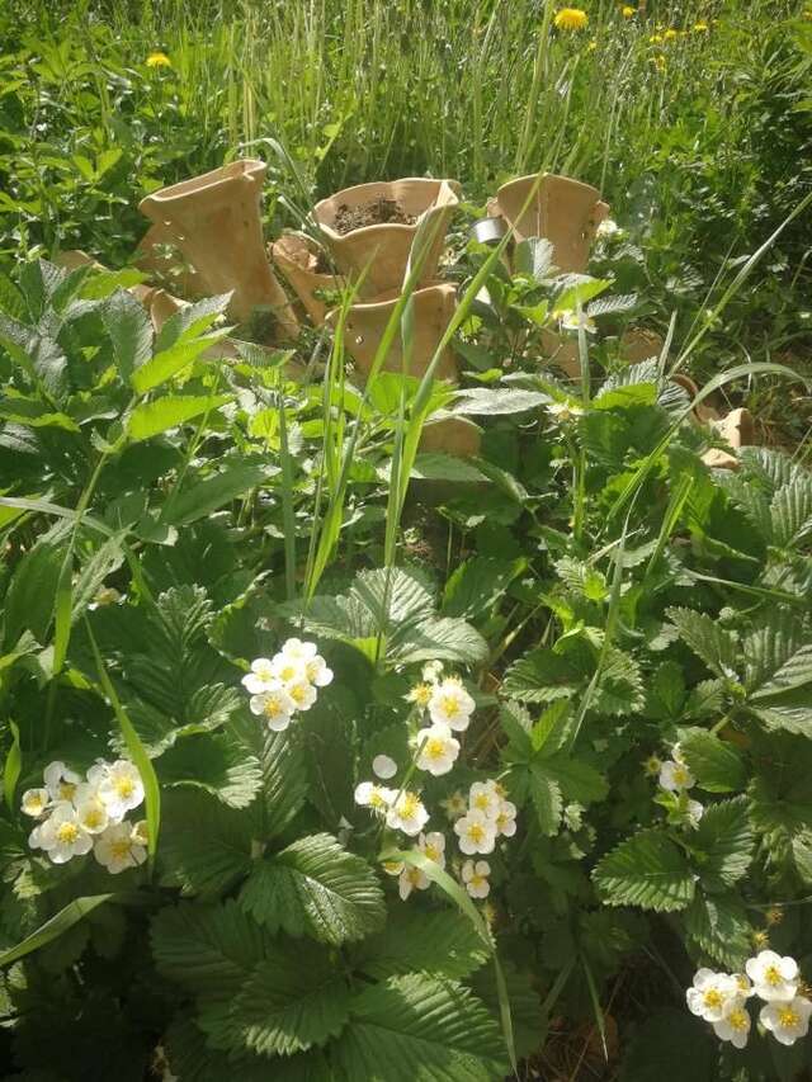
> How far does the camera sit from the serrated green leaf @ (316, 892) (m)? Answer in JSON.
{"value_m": 0.640}
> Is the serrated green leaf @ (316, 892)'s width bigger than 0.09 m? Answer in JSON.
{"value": false}
